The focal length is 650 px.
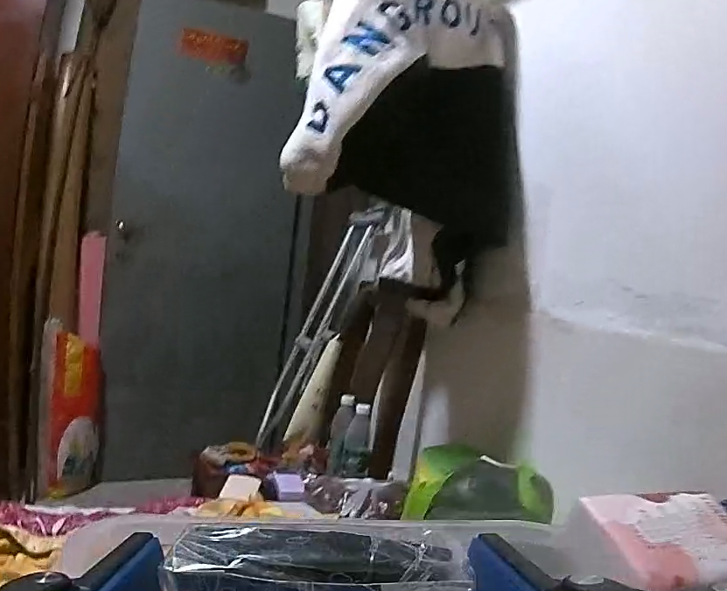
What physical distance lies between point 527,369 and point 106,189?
1840mm

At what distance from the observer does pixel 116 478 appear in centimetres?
238.0

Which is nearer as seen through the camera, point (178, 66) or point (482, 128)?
point (482, 128)

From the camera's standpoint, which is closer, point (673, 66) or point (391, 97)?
point (673, 66)

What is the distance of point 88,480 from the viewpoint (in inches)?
88.51

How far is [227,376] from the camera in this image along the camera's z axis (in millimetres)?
2602

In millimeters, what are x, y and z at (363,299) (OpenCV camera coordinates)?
(0, 9, 1773)

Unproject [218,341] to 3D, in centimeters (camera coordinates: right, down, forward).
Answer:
(-58.4, 17.8, 258.5)

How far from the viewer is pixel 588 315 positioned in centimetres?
109.4

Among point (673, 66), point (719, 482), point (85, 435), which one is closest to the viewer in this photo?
point (719, 482)

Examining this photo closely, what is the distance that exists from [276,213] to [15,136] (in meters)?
1.110

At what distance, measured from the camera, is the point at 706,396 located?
0.830 metres

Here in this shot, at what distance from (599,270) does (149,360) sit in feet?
6.179

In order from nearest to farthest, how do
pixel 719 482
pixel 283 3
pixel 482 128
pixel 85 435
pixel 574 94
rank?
pixel 719 482, pixel 574 94, pixel 482 128, pixel 85 435, pixel 283 3

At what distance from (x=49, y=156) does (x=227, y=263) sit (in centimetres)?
84.1

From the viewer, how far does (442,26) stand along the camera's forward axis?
1289 millimetres

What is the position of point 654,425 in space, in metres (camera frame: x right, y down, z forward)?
(0.450, 0.185, 0.916)

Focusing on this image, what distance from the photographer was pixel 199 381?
100.29 inches

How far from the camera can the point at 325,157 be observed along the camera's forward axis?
1114mm

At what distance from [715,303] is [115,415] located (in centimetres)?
219.3

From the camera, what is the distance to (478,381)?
1381 millimetres

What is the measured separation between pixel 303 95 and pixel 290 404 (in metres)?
1.416

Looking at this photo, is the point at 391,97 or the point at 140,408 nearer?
the point at 391,97
